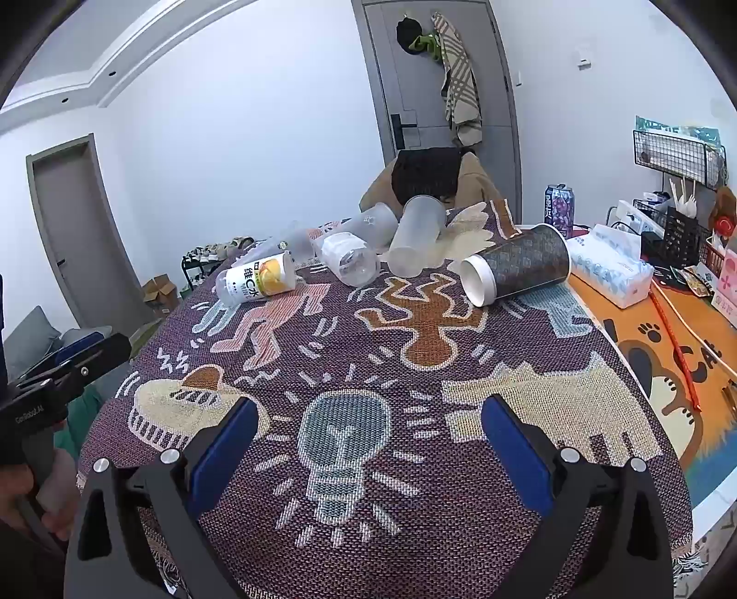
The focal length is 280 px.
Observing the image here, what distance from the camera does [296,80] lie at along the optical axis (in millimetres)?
1308

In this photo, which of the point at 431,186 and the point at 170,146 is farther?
the point at 170,146

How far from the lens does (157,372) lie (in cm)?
32.8

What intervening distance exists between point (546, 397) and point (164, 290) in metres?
2.891

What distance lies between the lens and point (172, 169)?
1.648m

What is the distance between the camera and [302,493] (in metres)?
0.181

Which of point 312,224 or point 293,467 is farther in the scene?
point 312,224

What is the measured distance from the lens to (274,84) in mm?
1316

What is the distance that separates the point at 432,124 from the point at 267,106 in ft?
3.567

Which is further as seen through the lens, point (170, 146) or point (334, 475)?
point (170, 146)

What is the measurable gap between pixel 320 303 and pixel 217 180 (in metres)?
1.955

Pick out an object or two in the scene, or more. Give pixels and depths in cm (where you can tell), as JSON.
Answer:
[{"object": "tissue pack", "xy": [613, 272]}, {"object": "purple can", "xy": [560, 208], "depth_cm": 42.8}, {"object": "orange mat", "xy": [645, 341]}]

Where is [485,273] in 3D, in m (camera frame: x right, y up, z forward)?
(0.131, 0.048, 0.296)

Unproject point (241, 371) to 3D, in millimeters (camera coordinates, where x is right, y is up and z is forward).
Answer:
(-150, -66, 307)

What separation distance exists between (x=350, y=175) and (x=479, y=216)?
1382 millimetres

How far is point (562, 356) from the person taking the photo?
23.9cm

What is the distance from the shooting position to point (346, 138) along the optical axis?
1539 mm

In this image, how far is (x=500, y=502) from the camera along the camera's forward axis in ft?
0.482
